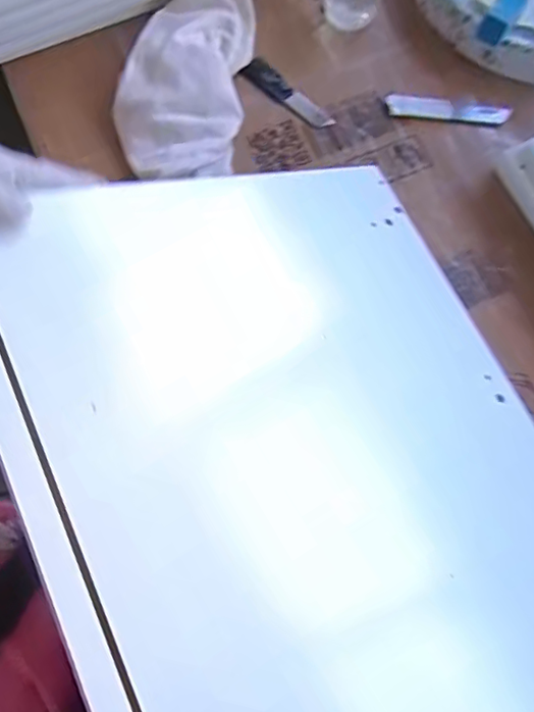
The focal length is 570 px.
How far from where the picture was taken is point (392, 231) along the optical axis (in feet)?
1.662

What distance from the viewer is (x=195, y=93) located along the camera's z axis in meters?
0.537

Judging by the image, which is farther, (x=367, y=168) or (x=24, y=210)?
(x=367, y=168)

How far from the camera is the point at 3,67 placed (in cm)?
57.2

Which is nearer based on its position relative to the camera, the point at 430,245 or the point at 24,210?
the point at 24,210

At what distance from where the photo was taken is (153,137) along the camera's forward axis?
0.540 m

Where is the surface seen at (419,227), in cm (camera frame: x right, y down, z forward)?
(14.2, -11.9, 52.9)

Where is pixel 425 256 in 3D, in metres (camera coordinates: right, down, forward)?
(0.143, -0.089, 0.512)

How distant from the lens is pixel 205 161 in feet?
1.713

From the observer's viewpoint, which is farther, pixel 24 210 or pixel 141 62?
pixel 141 62

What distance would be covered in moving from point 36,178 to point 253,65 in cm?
29.5

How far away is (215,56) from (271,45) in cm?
6.7

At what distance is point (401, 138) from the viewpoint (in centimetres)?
55.2

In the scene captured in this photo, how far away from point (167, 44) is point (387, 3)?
0.225 m

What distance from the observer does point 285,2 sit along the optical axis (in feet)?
1.909

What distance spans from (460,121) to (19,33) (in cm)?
43.7

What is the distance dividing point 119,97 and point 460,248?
13.61 inches

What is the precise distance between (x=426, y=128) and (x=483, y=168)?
6.8 centimetres

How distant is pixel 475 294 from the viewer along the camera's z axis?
1.698 feet

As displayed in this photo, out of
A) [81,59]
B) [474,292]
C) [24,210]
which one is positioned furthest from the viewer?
[81,59]

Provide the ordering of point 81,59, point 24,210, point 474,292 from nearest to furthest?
point 24,210 → point 474,292 → point 81,59

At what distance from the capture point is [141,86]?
0.530 meters

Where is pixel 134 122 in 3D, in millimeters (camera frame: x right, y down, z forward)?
(-124, -217, 532)
